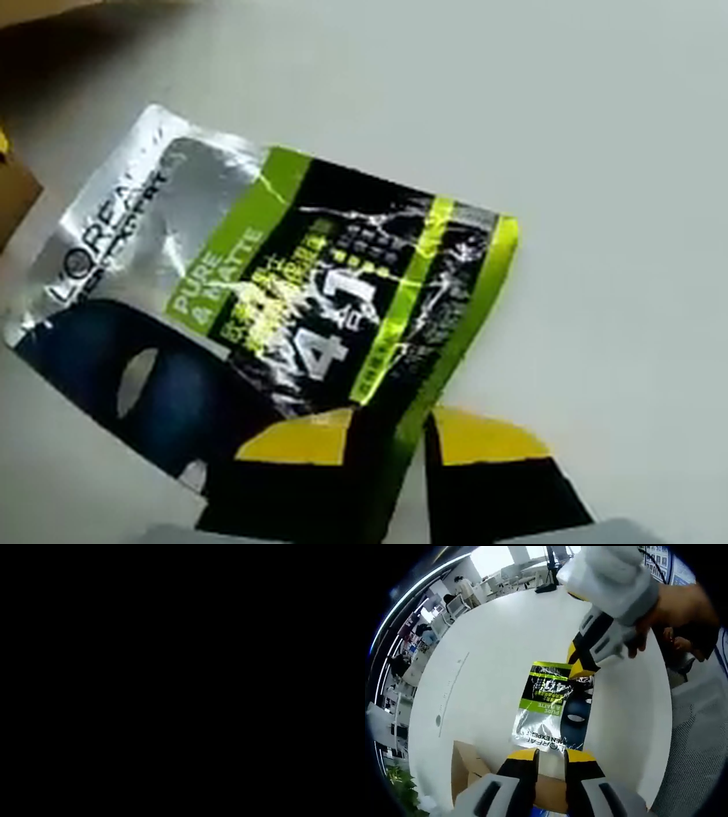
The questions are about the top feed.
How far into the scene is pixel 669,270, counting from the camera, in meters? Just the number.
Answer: 0.145
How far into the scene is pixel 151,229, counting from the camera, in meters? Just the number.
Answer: 0.171
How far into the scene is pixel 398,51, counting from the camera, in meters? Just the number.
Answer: 0.201
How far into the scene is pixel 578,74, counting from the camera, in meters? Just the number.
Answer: 0.187
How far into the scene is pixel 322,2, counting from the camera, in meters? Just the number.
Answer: 0.223
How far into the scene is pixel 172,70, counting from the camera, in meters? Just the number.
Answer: 0.211
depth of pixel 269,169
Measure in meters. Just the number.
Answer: 0.176
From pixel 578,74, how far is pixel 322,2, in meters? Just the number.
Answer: 0.134
